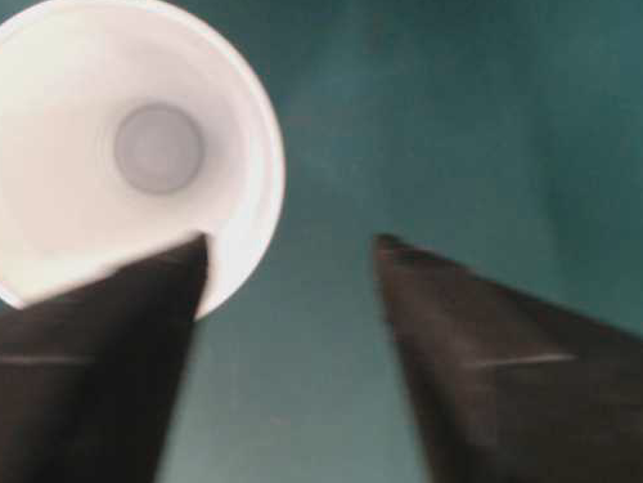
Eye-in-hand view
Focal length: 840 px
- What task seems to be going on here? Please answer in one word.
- Grasping
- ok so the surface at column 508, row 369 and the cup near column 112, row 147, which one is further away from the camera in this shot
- The cup near column 112, row 147
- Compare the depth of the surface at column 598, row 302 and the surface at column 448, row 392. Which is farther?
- The surface at column 598, row 302
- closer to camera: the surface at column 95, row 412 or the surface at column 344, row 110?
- The surface at column 95, row 412
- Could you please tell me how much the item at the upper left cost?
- I'm sorry, but I can't tell its price from the photo.
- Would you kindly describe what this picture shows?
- A round white cup or bowl with a grey circle inside it sits on a dark green surface, with two blurry dark gripper fingers reaching in from the bottom corners.
